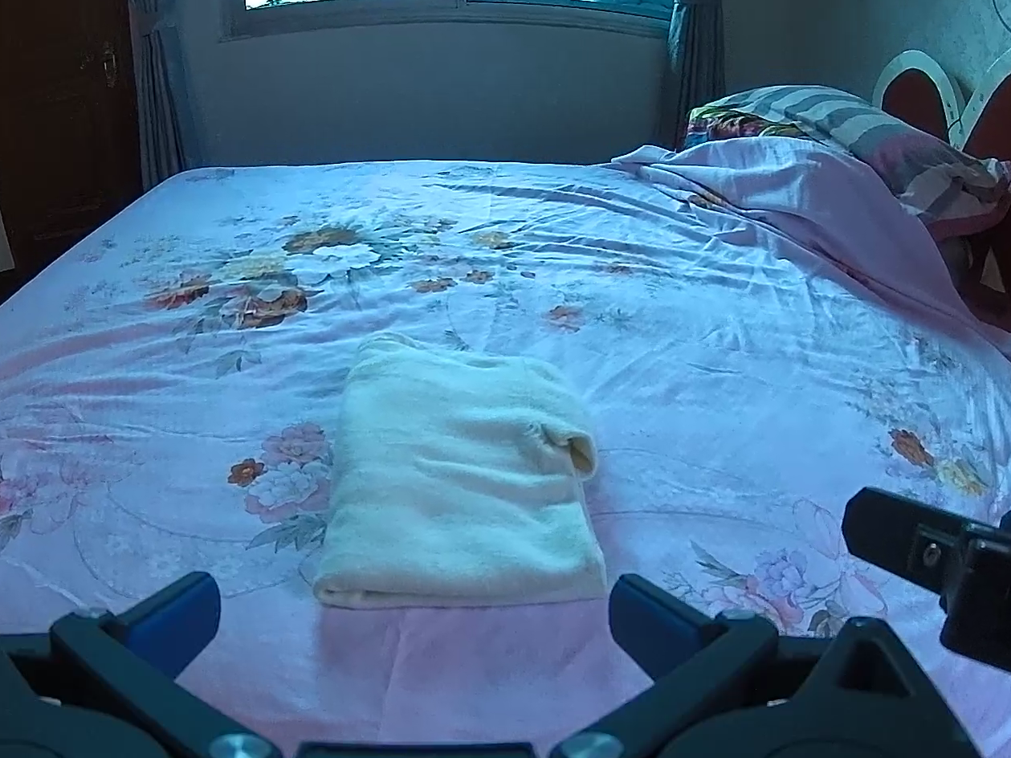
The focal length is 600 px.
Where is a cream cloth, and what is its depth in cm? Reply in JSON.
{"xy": [461, 474], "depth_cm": 42.6}
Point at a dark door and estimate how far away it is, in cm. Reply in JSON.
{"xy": [47, 69], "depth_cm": 178.4}
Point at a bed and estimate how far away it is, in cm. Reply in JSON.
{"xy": [674, 341], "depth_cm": 63.3}
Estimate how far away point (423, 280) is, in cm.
76.4
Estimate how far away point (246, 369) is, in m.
0.62
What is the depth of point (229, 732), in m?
0.06
